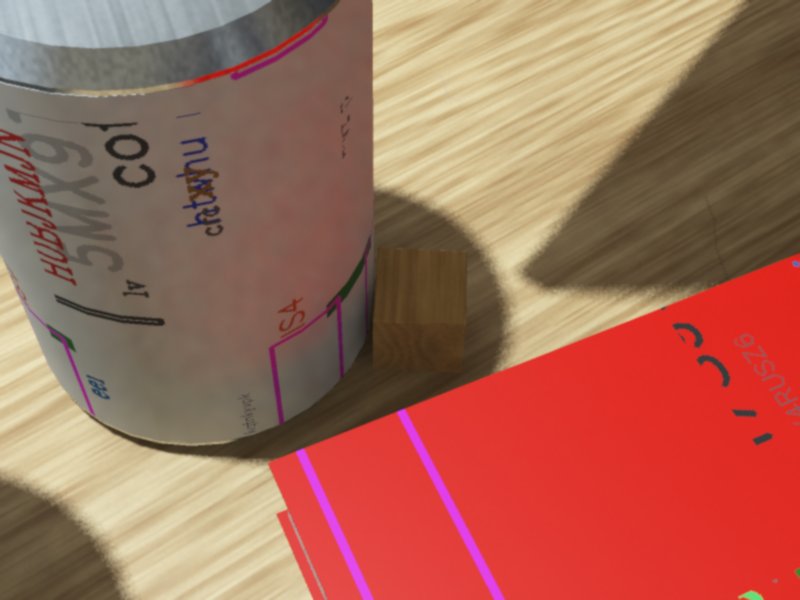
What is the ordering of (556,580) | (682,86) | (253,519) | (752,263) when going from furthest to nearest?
1. (682,86)
2. (752,263)
3. (253,519)
4. (556,580)

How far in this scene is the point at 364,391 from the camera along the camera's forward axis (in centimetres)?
25.9

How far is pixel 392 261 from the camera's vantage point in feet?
0.836

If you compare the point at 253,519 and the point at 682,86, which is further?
the point at 682,86

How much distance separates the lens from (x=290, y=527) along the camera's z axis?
0.785 ft

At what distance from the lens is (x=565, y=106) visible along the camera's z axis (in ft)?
1.010

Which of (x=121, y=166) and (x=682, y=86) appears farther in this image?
(x=682, y=86)

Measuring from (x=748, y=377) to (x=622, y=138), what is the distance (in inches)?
3.47

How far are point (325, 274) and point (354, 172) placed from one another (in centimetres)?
2.1

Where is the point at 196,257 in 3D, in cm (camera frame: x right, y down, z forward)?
(-3.3, -0.7, 19.5)

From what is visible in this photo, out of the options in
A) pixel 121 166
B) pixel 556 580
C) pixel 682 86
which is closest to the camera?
pixel 121 166

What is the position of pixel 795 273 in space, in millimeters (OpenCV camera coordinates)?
(82, -6, 249)

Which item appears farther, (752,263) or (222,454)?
(752,263)

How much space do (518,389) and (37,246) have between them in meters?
0.093

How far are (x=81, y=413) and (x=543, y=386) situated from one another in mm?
98

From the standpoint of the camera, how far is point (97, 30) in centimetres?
16.3

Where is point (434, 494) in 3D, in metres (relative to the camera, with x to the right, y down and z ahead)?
(0.006, 0.036, 0.219)

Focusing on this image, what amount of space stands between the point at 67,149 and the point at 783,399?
5.59 inches

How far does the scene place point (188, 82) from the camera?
0.164 meters

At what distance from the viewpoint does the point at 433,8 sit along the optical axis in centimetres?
32.8

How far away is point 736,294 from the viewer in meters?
0.246

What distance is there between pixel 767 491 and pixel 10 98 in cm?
14.8

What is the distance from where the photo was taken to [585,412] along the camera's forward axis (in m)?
0.230
